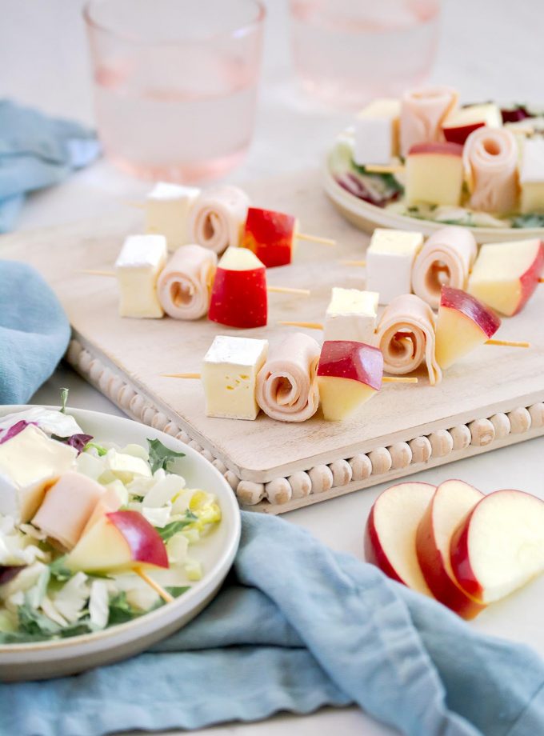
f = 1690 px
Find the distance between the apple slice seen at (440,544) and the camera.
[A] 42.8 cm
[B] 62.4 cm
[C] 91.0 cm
[B]
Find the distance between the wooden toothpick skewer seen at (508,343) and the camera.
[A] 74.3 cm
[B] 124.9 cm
[A]
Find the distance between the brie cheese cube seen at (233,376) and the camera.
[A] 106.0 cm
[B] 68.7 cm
[B]
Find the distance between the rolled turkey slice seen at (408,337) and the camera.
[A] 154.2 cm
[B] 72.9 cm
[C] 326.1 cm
[B]
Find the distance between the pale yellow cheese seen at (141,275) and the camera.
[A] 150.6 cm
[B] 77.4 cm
[B]
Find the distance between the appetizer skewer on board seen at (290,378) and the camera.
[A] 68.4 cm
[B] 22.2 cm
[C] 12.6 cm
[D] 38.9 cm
[A]
